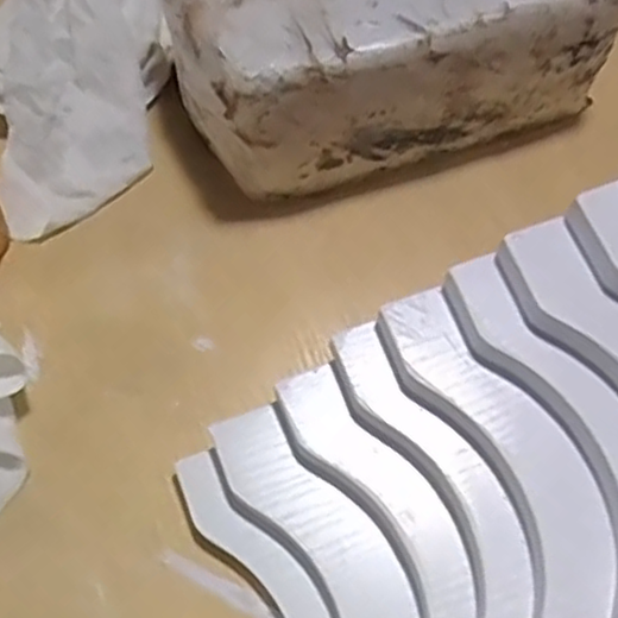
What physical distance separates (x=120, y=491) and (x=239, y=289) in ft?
0.399

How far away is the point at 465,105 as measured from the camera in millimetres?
432

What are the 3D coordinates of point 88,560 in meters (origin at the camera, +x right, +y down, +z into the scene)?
(-0.105, 0.120, 0.385)

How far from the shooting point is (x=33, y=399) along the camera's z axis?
0.418m

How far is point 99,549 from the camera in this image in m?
0.387

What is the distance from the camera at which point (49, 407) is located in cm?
41.8

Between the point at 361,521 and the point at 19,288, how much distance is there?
0.221 metres

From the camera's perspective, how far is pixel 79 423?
0.415m

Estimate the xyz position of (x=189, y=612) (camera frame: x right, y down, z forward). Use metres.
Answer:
(-0.055, 0.141, 0.372)

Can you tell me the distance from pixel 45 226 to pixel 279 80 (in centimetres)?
16.0

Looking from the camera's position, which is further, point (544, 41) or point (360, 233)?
point (360, 233)

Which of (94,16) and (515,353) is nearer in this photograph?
(515,353)

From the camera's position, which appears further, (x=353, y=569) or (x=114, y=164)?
(x=114, y=164)

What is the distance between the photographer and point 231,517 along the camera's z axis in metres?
0.374

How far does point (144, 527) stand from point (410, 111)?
0.243 meters

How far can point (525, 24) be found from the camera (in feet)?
1.302

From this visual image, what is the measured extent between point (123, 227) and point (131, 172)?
0.103 feet

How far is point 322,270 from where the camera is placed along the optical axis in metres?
0.448

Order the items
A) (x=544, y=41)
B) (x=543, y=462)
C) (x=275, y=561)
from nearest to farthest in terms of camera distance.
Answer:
(x=543, y=462)
(x=275, y=561)
(x=544, y=41)

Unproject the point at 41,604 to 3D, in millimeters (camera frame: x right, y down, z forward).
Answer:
(-125, 138, 376)

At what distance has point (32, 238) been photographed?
17.70 inches

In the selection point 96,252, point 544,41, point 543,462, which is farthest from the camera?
point 96,252

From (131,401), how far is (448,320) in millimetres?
171
